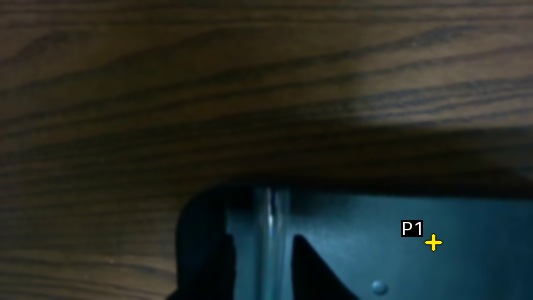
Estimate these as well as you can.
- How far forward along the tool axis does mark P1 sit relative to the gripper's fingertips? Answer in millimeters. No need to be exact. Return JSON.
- {"value_mm": 31}
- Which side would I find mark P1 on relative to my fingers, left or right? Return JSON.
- {"value": "right"}
